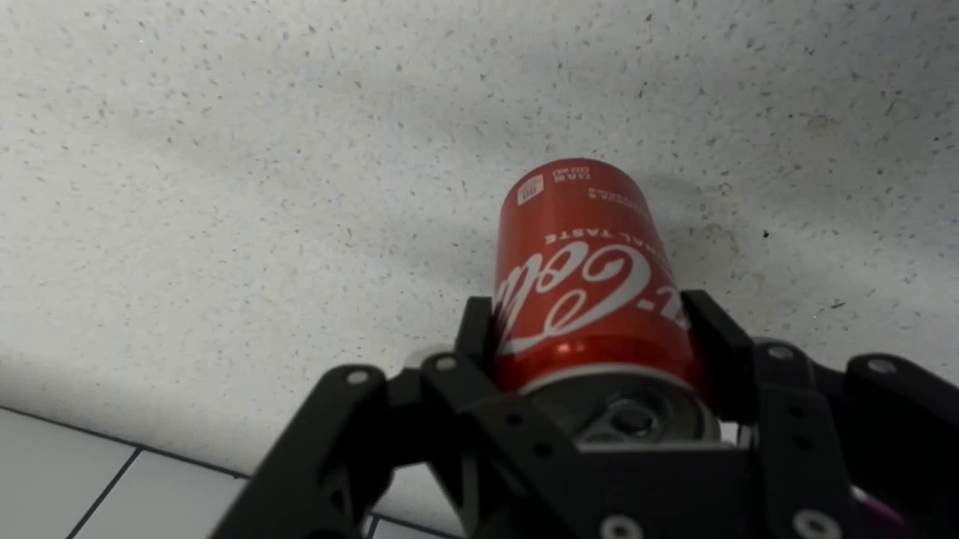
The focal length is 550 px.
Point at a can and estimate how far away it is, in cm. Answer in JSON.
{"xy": [594, 341], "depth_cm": 12.8}
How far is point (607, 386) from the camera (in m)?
0.124
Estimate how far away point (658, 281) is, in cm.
14.7
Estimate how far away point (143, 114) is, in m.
0.269
